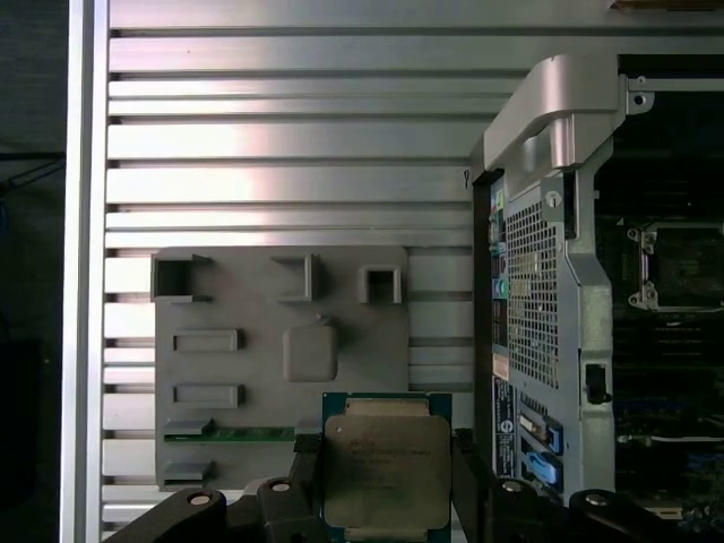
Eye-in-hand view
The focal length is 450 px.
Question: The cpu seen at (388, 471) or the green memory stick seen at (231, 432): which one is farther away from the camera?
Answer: The green memory stick

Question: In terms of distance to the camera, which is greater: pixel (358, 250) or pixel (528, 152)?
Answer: Pixel (358, 250)

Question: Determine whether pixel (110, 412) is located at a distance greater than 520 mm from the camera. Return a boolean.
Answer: False

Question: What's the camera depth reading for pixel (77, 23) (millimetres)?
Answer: 406 mm

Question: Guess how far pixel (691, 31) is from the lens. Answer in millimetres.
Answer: 403 mm

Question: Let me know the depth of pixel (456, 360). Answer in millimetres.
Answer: 392 mm

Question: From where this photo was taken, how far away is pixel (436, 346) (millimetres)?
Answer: 393 mm

